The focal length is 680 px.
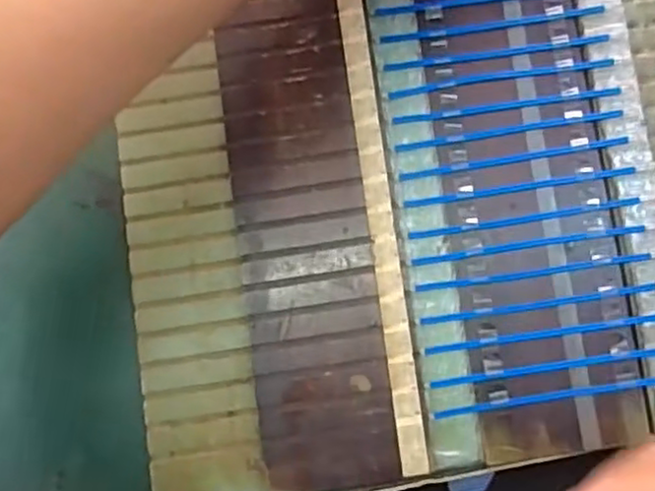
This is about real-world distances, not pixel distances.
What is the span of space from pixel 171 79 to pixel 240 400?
0.450 ft

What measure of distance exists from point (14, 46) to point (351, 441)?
170 mm

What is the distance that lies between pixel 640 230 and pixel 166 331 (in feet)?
0.640

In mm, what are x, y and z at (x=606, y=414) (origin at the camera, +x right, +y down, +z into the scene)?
(109, 66, 251)

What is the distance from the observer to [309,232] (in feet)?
0.911

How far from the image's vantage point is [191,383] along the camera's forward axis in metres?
0.280

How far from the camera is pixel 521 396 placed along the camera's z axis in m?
0.259

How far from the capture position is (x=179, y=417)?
27.9 centimetres

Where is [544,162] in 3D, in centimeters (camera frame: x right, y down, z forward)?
(8.9, -3.4, 27.0)

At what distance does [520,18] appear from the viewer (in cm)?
28.2

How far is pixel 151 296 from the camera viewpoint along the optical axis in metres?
0.288

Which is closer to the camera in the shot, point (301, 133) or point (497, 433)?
point (497, 433)

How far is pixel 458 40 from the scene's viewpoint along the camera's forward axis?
0.936 ft

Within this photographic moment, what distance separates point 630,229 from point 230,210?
162 mm

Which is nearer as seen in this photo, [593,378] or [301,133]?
[593,378]

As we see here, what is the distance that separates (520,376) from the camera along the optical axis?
260mm

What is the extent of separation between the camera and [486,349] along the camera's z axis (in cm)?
26.3

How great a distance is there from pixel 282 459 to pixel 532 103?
6.87 inches

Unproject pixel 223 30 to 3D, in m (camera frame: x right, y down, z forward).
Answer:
(-0.041, -0.088, 0.294)

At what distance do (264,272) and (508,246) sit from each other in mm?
98
